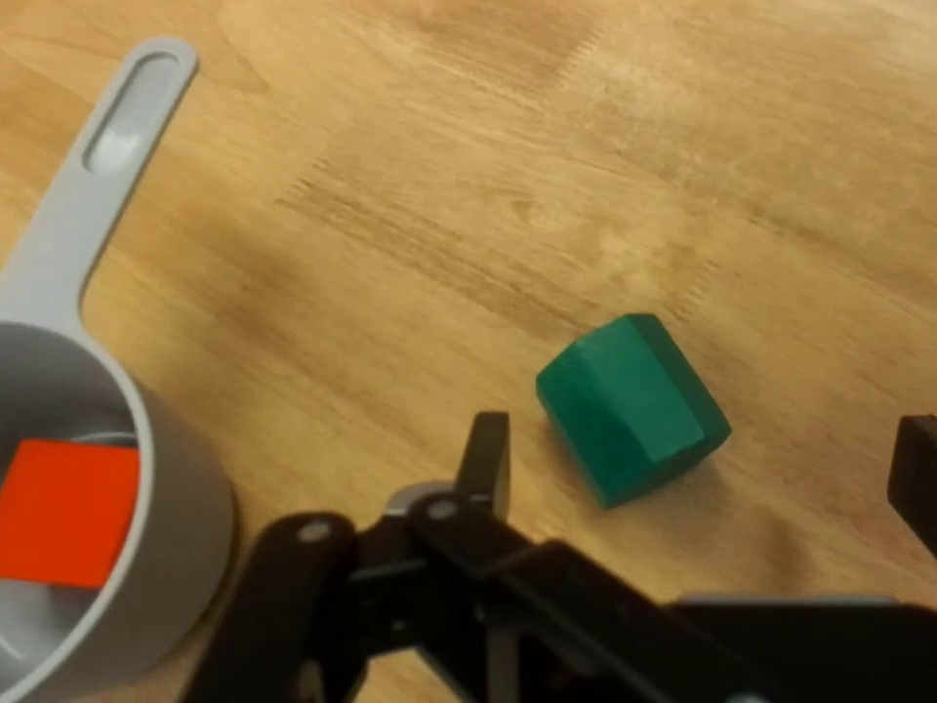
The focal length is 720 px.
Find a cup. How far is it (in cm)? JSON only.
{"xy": [187, 508], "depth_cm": 16.1}
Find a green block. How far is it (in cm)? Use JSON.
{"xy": [633, 410], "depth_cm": 17.1}
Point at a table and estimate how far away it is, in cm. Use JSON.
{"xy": [816, 196], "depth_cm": 23.7}
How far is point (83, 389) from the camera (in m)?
0.181
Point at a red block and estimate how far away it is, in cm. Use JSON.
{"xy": [60, 513], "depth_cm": 16.7}
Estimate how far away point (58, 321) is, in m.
0.155
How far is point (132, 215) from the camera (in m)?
0.234
